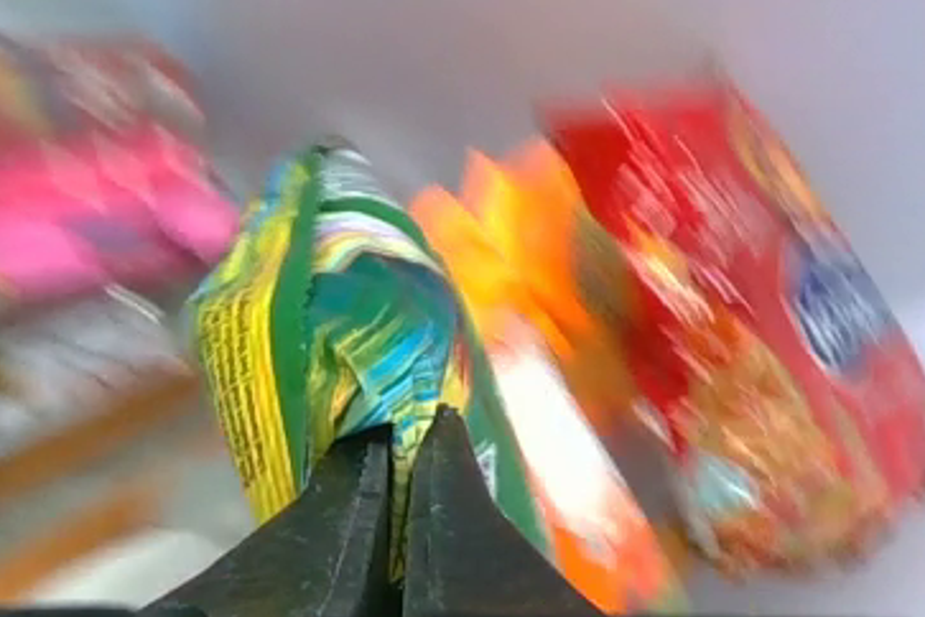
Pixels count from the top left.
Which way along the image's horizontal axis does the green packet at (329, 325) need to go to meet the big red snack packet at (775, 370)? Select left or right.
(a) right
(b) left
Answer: a
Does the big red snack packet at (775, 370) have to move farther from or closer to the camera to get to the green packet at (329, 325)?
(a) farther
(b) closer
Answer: b
